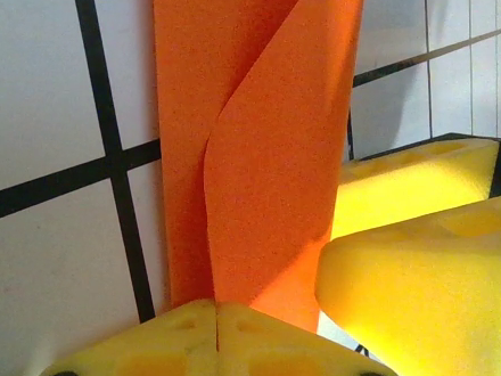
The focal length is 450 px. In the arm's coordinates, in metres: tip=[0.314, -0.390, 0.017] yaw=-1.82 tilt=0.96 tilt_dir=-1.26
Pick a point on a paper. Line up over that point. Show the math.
Paper: pixel (256, 24)
Going straight down, the gripper lands at: (187, 317)
Gap right in the picture ≈ 0.015 m
Gap up in the picture ≈ 0.066 m
Picture right, in the arm's axes = (cos(yaw), sin(yaw)) = (cos(-1.82), sin(-1.82)) = (-0.247, -0.969)
Picture up, in the arm's axes = (-sin(yaw), cos(yaw)) = (0.969, -0.247)
Move = gap right × picture right + gap up × picture up = 0.015 × (-0.247, -0.969) + 0.066 × (0.969, -0.247) = (0.060, -0.031) m
Target = tip + move = (0.314, -0.390) + (0.060, -0.031) = (0.374, -0.421) m
Length of the move = √(0.060² + (-0.031)²) = 0.068 m
Lined up before the move (within 0.02 m)? 0.068 ≥ 0.02, so no
